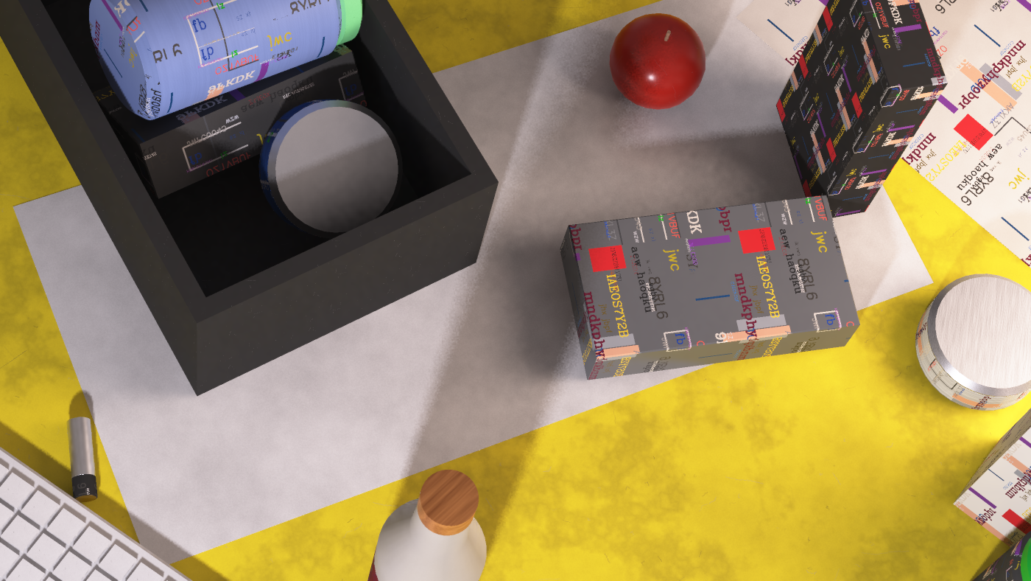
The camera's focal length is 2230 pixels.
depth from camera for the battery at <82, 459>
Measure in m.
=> 1.34 meters
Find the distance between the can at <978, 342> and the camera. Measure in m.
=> 1.43 meters
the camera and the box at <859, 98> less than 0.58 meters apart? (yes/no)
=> No
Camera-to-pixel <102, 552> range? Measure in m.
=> 1.32 meters
